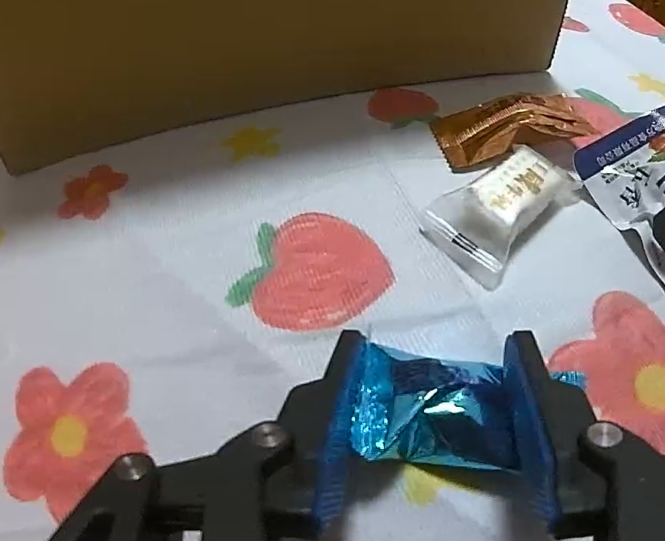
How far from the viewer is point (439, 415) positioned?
0.339 feet

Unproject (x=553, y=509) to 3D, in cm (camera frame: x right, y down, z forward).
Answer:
(3.2, 3.9, 6.1)

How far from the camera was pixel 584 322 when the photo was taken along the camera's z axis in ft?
0.434

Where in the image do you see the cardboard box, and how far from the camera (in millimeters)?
(260, 0), 168 millimeters

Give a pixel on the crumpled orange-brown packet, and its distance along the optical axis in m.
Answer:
[513,126], 0.174 m

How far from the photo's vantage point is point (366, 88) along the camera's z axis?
0.218 metres

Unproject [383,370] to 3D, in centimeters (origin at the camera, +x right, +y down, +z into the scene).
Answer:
(1.2, 2.5, 11.4)

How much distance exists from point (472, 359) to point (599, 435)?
61mm

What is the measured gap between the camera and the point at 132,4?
0.506 ft

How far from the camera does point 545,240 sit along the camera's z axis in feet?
0.508

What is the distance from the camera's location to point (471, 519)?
101 mm

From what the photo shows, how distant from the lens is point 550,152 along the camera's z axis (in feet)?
0.604

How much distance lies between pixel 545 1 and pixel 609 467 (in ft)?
0.734

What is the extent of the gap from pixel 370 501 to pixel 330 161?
12.9 cm

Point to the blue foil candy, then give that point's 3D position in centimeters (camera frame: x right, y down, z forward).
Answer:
(436, 406), at (2.3, 3.2, 10.4)

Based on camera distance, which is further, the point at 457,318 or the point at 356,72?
the point at 356,72

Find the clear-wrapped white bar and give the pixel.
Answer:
[505, 207]

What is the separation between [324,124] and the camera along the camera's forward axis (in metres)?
0.204

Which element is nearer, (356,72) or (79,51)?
(79,51)

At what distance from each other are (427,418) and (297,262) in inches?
2.82

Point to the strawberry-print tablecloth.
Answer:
[138, 268]

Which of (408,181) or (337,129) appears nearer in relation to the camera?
(408,181)
